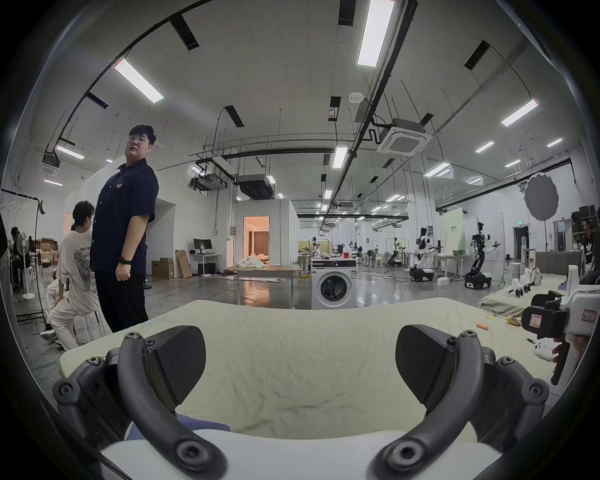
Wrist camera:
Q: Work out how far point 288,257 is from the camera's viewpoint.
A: 7.273 m
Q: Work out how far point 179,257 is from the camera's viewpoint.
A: 4.774 m
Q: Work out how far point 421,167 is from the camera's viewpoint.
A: 6.415 m
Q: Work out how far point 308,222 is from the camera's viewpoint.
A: 9.002 m
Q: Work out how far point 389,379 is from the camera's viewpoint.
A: 0.401 m
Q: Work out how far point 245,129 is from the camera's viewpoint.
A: 5.569 m
